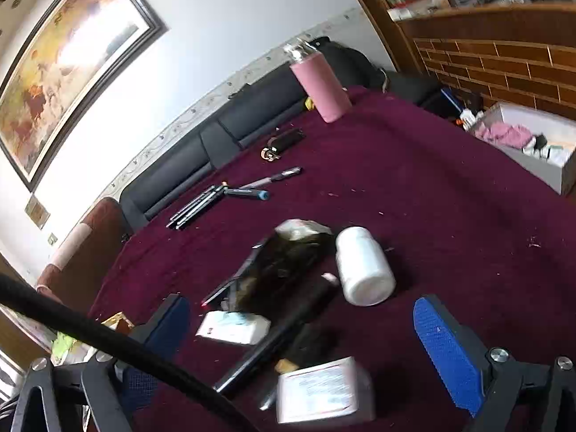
What's the distance to the small flat box located at 325,390 from the camera position?
I'd estimate 0.128m.

What's the distance to the white pill bottle located at 362,266 from the camera position?
I'd estimate 0.182m.

Looking at the picture, what's the actual width of the white pill bottle located at 362,266?
I'd estimate 0.037m.

